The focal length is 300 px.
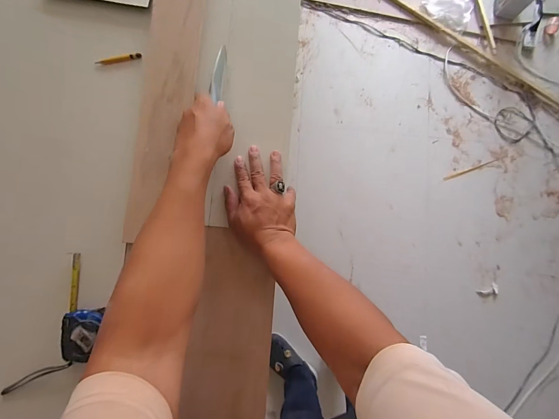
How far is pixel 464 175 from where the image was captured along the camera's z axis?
4.275ft

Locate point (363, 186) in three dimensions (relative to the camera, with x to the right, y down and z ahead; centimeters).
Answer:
(36.8, -10.1, 127.7)

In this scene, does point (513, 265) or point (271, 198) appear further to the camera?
point (513, 265)

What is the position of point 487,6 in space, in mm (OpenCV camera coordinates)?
(1010, -986, 1350)

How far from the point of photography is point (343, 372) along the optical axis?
0.993 feet

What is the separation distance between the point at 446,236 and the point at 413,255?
18.3 cm

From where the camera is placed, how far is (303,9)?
1.32m

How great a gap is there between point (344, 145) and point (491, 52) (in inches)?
33.99

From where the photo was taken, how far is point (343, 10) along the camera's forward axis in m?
1.35

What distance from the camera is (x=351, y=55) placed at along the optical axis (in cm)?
132.8

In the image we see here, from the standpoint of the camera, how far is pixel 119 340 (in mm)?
281

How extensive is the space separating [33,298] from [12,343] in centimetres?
10.3

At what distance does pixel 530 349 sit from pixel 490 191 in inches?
27.63

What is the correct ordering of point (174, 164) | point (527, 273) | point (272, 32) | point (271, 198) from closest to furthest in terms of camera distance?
1. point (174, 164)
2. point (271, 198)
3. point (272, 32)
4. point (527, 273)

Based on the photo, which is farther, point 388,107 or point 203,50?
point 388,107

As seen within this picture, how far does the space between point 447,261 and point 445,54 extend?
0.96 m

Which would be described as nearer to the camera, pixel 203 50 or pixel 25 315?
pixel 203 50

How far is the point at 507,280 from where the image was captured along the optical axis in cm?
125.7

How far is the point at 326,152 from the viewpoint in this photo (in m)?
1.28

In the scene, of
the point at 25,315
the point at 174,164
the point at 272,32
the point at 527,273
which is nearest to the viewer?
the point at 174,164

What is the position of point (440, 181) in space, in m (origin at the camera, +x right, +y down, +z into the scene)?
(0.737, -0.130, 1.311)

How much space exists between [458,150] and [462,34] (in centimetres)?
58.4

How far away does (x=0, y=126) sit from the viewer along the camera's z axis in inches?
25.49
